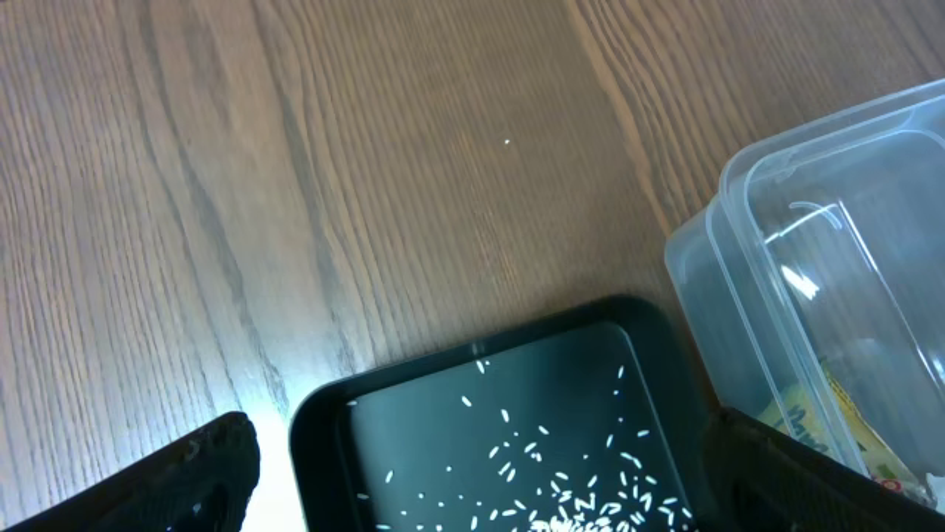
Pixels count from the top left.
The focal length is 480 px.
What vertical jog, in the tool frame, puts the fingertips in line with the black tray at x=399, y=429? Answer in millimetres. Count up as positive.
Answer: -118
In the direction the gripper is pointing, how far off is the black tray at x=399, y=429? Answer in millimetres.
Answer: 122
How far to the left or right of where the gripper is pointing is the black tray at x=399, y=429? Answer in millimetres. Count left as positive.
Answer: +41
